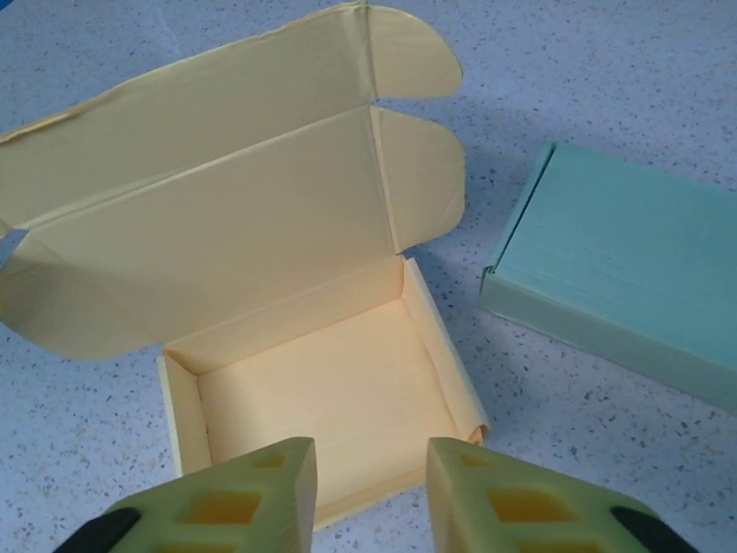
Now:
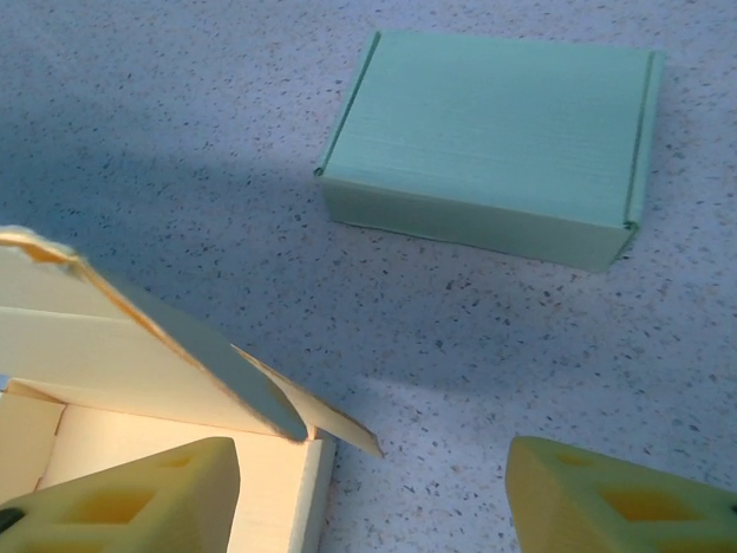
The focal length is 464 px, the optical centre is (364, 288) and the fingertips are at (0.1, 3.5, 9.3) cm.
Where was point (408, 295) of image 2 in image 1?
[546, 397]
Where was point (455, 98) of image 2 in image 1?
[626, 225]
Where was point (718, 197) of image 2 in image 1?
out of view
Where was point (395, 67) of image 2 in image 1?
[568, 183]
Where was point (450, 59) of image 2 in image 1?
[624, 186]
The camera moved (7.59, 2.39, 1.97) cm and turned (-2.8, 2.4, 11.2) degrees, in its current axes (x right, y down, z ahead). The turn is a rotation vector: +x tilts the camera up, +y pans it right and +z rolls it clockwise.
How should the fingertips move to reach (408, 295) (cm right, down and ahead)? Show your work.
In image 1: (546, 397)
Lens distortion: small
With the camera's turn undone = (546, 397) rotated by (2.8, -2.4, -11.2) degrees = (538, 337)
Shift in x = 538 - 408 = 130 px
Pixels from centre = 538 - 364 = 174 px
Depth = (focal length · move right - pixels from centre · move ahead) / shift = (464 · 7.59 - 174 · 1.97) / 130 = (3521.76 - 342.78) / 130 = 3178.98 / 130 = 24.5 cm
Right of the camera = (x - centre x) · depth / focal length = (408 - 364) · 24.5 / 464 = 2.3 cm
Down from the camera = (y - centre y) · depth / focal length = (295 - 288) · 24.5 / 464 = 0.4 cm
From the fingertips = (right, down, depth) - fingertips = (2.3, 0.4, 24.5) - (0.1, 3.5, 9.3) = (2.2, -3.1, 15.2) cm
Between the fingers? no
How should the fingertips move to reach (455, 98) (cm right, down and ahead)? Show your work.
In image 1: (626, 225)
Lens distortion: small
With the camera's turn undone = (626, 225) rotated by (2.8, -2.4, -11.2) degrees = (585, 156)
Shift in x = 585 - 455 = 130 px
Pixels from centre = 585 - 364 = 221 px
Depth = (focal length · move right - pixels from centre · move ahead) / shift = (464 · 7.59 - 221 · 1.97) / 130 = (3521.76 - 435.37) / 130 = 3086.39 / 130 = 23.7 cm
Right of the camera = (x - centre x) · depth / focal length = (455 - 364) · 23.7 / 464 = 4.6 cm
Down from the camera = (y - centre y) · depth / focal length = (98 - 288) · 23.7 / 464 = -9.7 cm
From the fingertips = (right, down, depth) - fingertips = (4.6, -9.7, 23.7) - (0.1, 3.5, 9.3) = (4.5, -13.2, 14.4) cm
Between the fingers? no
